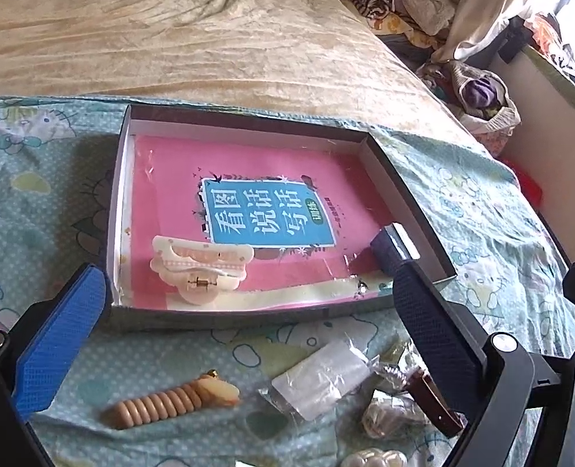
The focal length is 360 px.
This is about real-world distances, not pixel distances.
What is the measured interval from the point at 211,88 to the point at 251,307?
32.1cm

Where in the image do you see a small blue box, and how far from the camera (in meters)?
(389, 250), 0.330 meters

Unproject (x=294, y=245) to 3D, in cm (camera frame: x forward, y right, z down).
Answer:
(32.7, 0.6, 1.1)

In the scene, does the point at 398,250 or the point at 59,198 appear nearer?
the point at 59,198

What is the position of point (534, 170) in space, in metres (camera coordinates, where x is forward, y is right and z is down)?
(1.502, 1.291, -0.256)

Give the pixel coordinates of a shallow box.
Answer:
(123, 178)

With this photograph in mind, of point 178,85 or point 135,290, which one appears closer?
point 135,290

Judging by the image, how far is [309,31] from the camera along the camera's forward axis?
30.17 inches

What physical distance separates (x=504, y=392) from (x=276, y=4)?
3.440ft

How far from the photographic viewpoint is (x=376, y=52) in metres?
0.837

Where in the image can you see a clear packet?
(320,377)

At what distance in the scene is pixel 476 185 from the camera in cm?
54.2

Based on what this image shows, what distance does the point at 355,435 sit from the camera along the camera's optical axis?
0.237 meters

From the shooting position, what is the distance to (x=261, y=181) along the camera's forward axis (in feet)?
1.192

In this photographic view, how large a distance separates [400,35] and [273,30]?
110.6cm

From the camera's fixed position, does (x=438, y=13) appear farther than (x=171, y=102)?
Yes

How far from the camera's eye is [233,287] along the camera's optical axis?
26.1 centimetres

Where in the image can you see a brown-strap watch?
(435,397)

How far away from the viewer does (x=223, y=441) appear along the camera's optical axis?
0.657 ft

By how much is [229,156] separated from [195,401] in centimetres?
25.9

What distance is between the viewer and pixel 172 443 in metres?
0.188

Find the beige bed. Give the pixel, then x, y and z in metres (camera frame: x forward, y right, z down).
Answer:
(132, 33), at (0.476, -0.252, -0.323)
